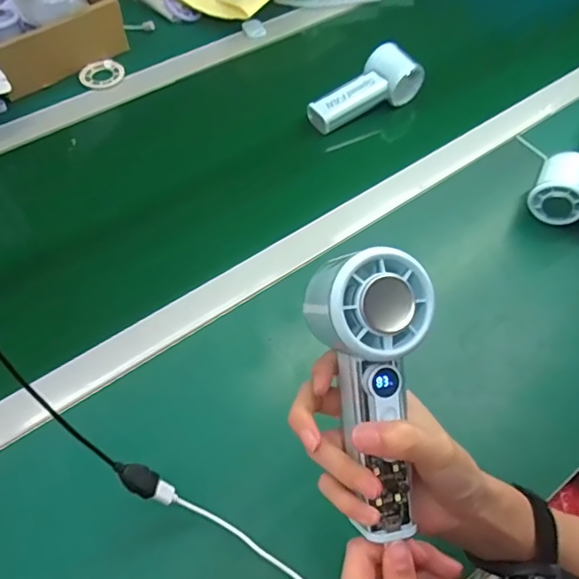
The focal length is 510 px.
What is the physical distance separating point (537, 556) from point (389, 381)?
0.518 ft

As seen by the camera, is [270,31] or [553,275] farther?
[270,31]

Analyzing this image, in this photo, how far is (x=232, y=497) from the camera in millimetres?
452

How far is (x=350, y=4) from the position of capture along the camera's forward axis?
0.843 m

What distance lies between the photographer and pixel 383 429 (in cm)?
25.5

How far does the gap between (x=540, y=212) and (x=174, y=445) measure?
0.452m

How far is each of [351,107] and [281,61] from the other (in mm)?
395

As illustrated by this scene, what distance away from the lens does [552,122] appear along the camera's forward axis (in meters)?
0.781

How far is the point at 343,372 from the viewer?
29.2cm

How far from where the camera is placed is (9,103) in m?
0.660

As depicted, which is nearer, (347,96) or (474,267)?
(474,267)

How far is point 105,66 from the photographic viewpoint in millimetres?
708

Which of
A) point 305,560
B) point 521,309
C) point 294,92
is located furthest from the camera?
point 294,92

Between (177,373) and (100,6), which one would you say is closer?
(177,373)

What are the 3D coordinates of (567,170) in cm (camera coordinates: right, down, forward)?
(30.3, -13.0, 55.9)

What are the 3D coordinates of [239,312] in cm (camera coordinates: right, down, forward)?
(-4.8, 2.3, 49.2)

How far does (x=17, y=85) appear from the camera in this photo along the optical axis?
0.645 m

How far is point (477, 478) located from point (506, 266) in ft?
1.047

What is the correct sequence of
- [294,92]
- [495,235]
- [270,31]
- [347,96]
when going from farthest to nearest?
[294,92] > [270,31] > [347,96] > [495,235]

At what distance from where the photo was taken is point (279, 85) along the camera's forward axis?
0.984m

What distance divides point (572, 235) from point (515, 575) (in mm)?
386

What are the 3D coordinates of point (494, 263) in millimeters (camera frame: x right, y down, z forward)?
(221, -28, 551)

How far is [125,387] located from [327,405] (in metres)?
0.222
